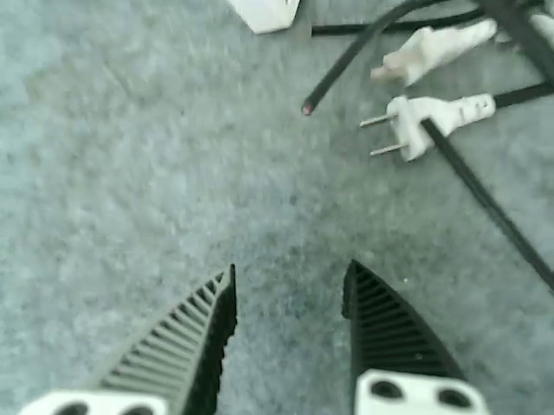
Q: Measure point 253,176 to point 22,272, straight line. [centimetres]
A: Somewhere around 8.3cm.
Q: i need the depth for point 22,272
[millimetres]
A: It's roughly 132mm from the lens.
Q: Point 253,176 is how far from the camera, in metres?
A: 0.131m, roughly.
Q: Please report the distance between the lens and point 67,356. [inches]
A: About 5.1in.
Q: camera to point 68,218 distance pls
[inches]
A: Point 68,218 sits about 5.2in away.
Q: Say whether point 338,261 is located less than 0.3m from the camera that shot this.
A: yes
